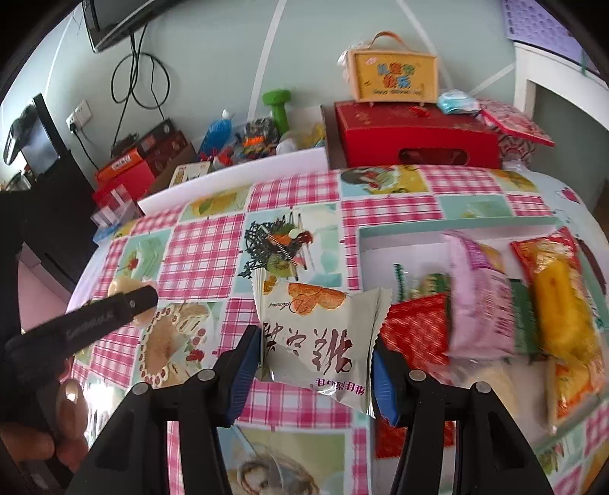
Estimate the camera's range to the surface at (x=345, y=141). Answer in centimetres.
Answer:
The surface at (x=345, y=141) has a depth from the camera of 37.3 centimetres.
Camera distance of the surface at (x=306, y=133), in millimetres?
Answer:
The surface at (x=306, y=133) lies at roughly 461 millimetres from the camera.
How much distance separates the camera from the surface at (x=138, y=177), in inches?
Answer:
In this image, the depth of the surface at (x=138, y=177) is roughly 18.0 inches.
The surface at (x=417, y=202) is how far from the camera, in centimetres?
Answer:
The surface at (x=417, y=202) is at a depth of 26.0 centimetres.
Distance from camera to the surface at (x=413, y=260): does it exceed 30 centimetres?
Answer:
No.
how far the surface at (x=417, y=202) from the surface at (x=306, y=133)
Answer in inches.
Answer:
The 3D distance between the surface at (x=417, y=202) and the surface at (x=306, y=133) comes to 13.0 inches.
